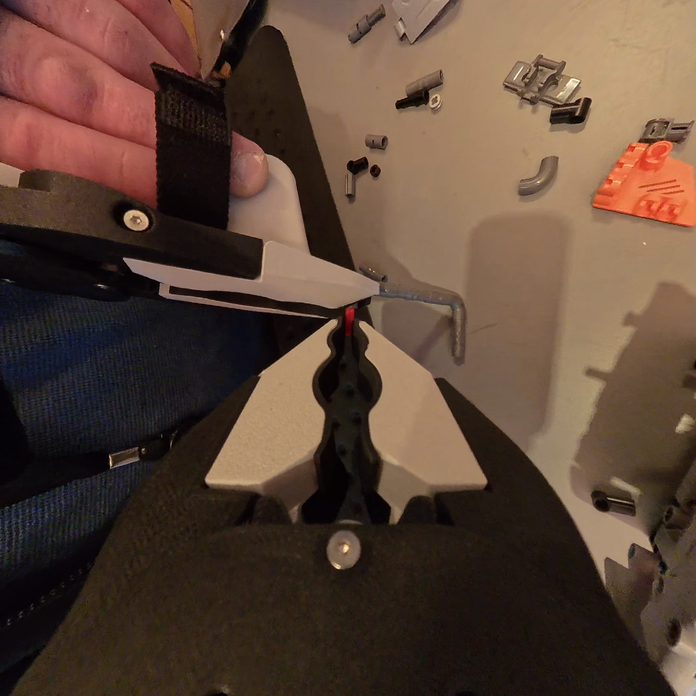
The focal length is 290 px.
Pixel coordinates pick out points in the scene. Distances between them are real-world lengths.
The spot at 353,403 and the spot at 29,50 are 21.0 cm apart.
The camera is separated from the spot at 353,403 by 22.3 cm.
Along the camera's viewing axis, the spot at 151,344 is 20.5 cm out.
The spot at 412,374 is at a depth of 9.5 cm.
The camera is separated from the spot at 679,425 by 13.3 cm.
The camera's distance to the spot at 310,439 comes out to 7.3 cm.
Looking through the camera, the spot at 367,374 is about 10.2 cm away.
